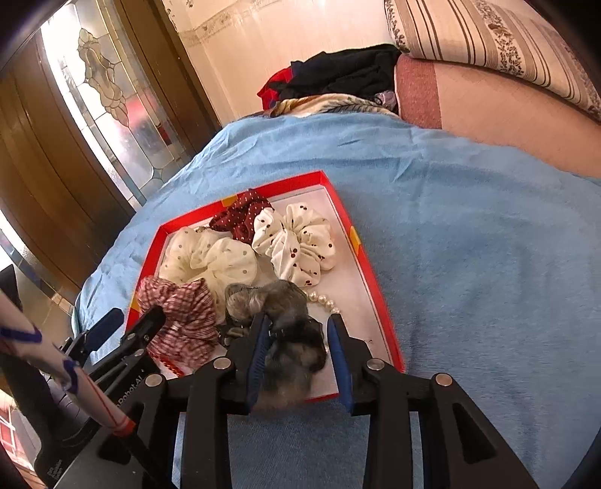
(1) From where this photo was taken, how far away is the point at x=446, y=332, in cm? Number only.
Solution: 15.3
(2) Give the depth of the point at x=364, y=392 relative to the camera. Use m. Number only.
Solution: 0.065
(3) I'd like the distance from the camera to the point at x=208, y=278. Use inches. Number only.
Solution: 8.0
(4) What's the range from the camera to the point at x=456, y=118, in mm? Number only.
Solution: 345
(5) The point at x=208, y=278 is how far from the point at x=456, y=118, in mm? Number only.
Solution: 563
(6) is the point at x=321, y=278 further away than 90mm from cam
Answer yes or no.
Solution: yes
